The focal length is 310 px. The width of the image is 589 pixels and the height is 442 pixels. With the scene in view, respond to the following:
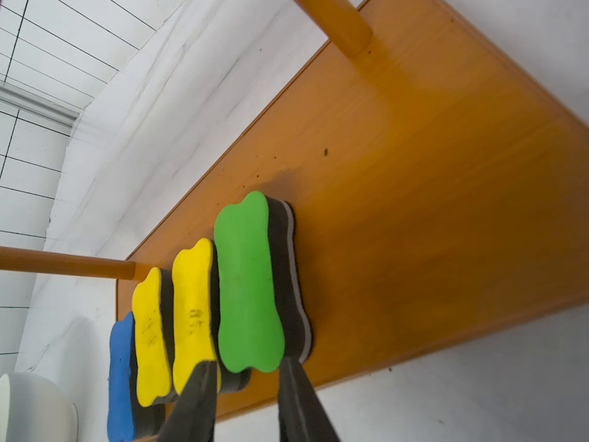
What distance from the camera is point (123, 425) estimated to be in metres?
0.179

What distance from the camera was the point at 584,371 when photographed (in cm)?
9.5

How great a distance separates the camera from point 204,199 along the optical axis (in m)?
0.211

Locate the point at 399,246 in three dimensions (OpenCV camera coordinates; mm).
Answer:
(38, 8, 122)

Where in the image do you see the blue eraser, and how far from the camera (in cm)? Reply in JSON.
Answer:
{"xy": [120, 378], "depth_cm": 19.1}

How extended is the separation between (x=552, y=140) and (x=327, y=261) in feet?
0.268

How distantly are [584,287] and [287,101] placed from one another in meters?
0.140

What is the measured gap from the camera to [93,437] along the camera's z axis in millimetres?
261

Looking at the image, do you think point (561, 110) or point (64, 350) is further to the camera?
point (64, 350)

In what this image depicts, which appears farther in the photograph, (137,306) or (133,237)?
(133,237)

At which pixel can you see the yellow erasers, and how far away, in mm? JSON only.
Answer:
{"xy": [194, 307], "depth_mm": 157}

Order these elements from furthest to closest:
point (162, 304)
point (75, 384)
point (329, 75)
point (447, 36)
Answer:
point (75, 384) → point (162, 304) → point (329, 75) → point (447, 36)

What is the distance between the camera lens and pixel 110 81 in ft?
1.562

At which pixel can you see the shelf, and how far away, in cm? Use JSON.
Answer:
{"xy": [460, 164], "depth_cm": 11.5}

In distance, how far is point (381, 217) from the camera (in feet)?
0.420

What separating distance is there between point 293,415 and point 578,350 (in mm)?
78

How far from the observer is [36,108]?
1.892 feet

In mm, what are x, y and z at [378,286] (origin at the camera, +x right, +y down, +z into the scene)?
(30, 23, 124)

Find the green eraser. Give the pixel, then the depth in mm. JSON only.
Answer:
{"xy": [250, 283], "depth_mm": 136}

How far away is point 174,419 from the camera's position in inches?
2.69

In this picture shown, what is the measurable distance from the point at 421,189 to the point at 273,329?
76mm
